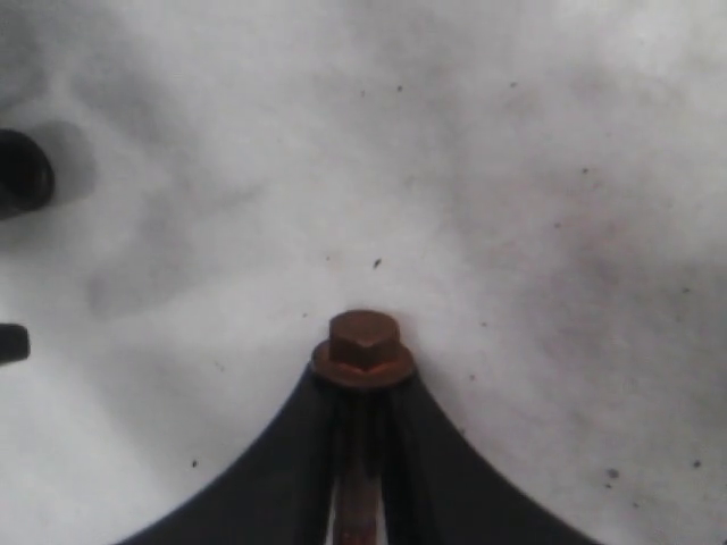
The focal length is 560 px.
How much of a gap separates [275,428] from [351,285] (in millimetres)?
37

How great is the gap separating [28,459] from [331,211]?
0.108 metres

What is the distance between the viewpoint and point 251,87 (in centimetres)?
11.1

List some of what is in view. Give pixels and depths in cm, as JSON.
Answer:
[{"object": "sleeve", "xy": [21, 172], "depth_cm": 11.5}, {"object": "rusty bolt", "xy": [364, 344], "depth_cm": 10.3}]

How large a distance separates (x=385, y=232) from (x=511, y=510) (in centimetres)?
5.8

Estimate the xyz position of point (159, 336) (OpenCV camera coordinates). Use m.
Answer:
(-0.047, 0.021, 0.130)

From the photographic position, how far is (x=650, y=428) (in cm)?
11.1

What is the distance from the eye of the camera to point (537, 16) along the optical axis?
9.7 centimetres

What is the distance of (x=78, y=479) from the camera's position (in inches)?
5.73

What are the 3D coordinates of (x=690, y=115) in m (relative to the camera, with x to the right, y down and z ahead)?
(0.056, -0.023, 0.096)

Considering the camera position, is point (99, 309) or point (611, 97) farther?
point (99, 309)

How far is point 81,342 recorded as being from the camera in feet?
0.443

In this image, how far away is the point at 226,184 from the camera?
0.385 ft

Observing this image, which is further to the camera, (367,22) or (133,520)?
(133,520)

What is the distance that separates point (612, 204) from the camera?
10.2 centimetres

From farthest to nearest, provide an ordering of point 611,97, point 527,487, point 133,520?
point 133,520 → point 527,487 → point 611,97

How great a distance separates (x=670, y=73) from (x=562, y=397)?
6.4 centimetres

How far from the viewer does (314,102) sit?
0.358ft
